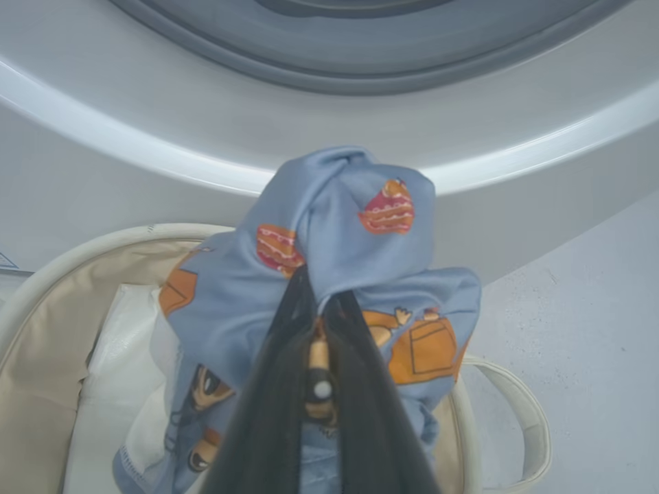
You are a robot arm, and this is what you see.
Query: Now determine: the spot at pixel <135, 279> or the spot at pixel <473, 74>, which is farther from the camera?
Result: the spot at pixel <135, 279>
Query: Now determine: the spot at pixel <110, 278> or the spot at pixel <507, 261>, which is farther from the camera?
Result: the spot at pixel <507, 261>
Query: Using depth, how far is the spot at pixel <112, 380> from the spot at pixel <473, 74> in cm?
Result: ~35.6cm
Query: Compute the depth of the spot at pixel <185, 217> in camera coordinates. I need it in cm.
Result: ~25.9cm
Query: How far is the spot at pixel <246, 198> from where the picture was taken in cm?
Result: ~24.2cm
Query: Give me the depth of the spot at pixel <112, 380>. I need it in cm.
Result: ~28.8cm
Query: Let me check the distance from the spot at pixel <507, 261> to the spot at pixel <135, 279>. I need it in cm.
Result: ~35.8cm
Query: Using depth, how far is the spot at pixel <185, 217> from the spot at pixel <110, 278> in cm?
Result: ~8.2cm
